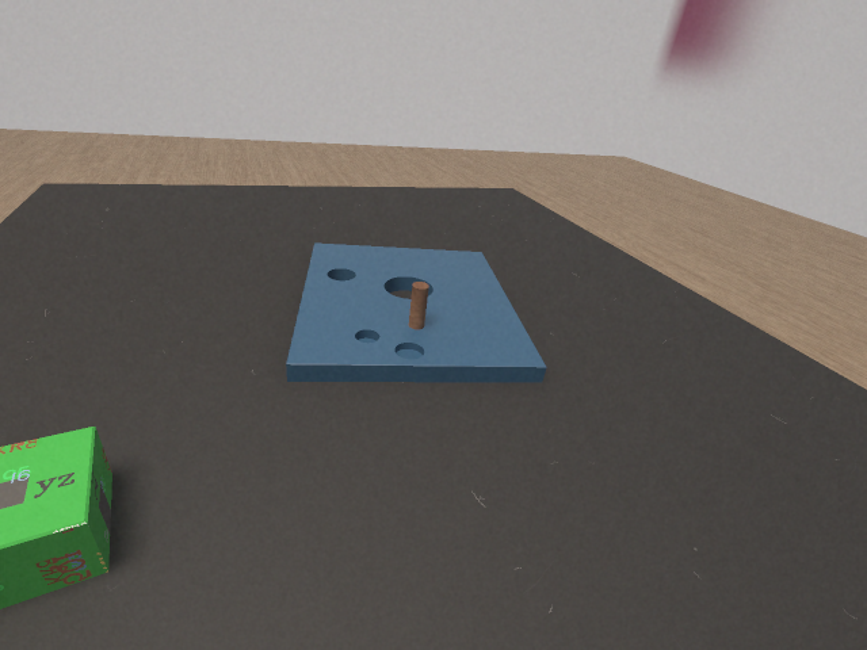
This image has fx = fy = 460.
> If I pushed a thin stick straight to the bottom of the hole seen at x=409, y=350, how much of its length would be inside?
0.5 cm
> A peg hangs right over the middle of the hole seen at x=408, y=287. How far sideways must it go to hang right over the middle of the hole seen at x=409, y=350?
8.9 cm
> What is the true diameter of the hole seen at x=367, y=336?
1.6 cm
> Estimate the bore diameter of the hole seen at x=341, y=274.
2.3 cm
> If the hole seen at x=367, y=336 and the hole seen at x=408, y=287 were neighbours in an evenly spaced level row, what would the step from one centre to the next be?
8.0 cm
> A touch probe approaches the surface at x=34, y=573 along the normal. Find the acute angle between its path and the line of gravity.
90 deg
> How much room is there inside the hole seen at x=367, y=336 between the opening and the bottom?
0.7 cm
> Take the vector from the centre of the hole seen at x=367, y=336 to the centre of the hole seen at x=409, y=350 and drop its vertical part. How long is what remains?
3.1 cm
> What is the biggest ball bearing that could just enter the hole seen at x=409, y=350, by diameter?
1.9 cm
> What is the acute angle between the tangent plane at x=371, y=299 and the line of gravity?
90 deg
